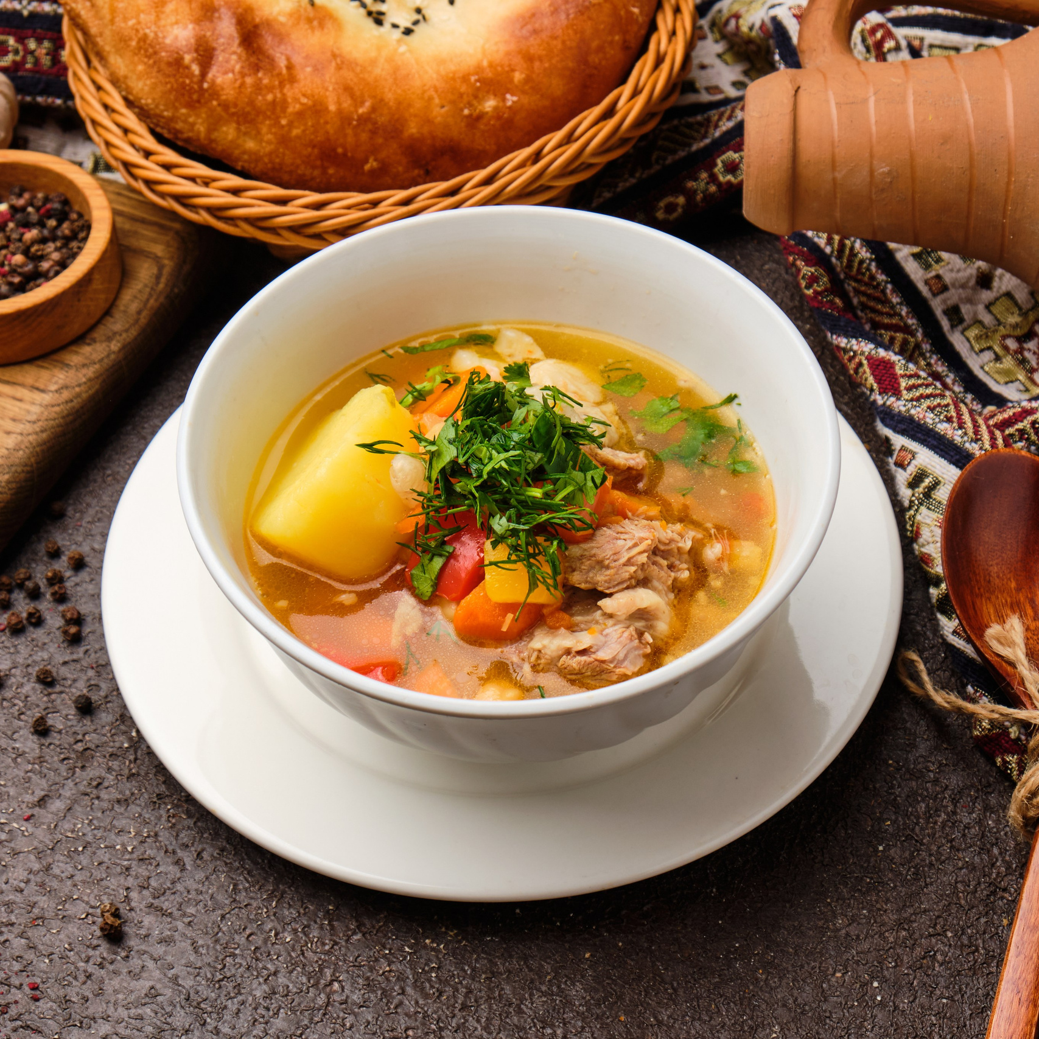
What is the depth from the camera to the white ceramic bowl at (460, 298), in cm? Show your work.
Opposite edges: (179, 485), (836, 485)
True size across the view ≈ 16.0 cm
Size in the image = 836 - 179 = 657 px
Focal length ≈ 2340 px
Distance from the camera = focal length · true size / size in the image = 2340 · 16.0 / 657 = 57.0 cm
